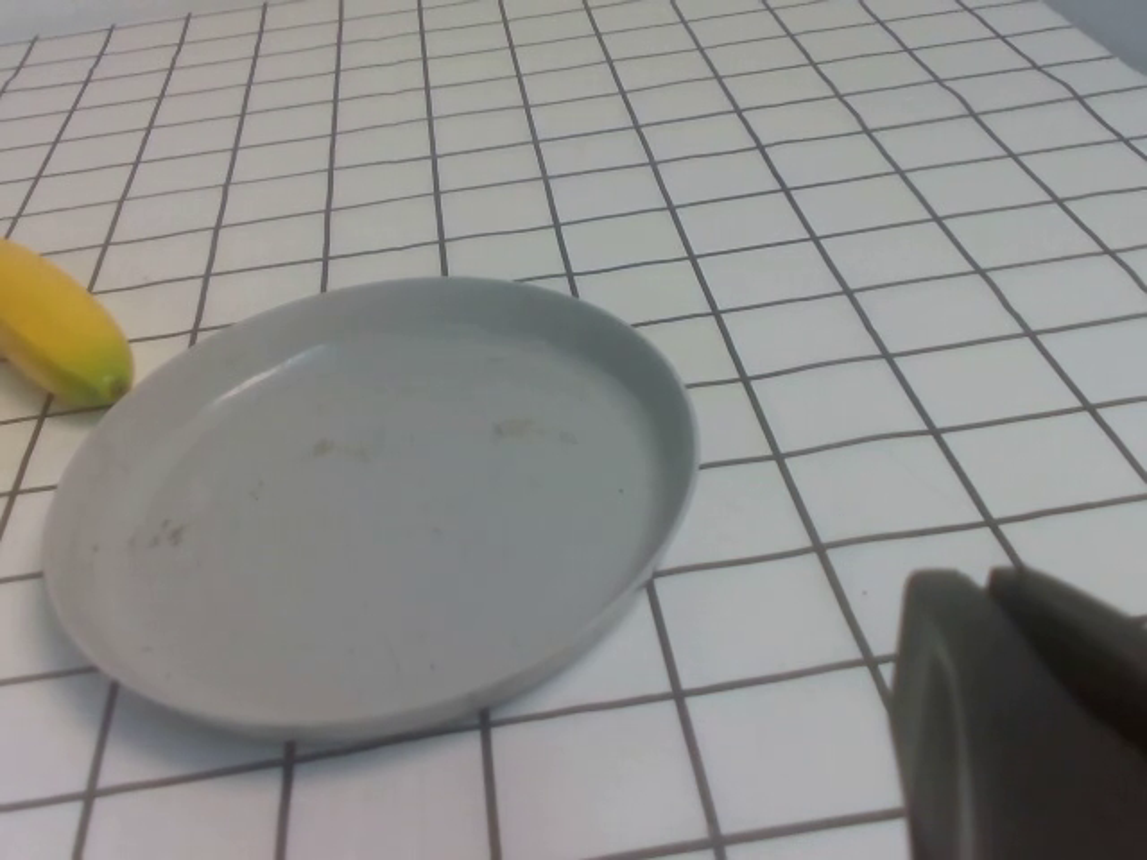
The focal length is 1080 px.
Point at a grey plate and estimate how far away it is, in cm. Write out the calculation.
Pixel: (377, 506)
Opposite edges: (49, 586), (694, 437)
Apparent size = sqrt((694 - 49)^2 + (586 - 437)^2) = 662 px
True size: about 18.9 cm
Distance = focal length * true size / apparent size = 1080 * 18.9 / 662 = 30.8 cm
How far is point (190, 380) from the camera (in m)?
0.377
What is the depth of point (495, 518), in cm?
32.8
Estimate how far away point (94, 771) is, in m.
0.279
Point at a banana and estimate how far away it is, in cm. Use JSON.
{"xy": [61, 339], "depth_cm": 37.6}
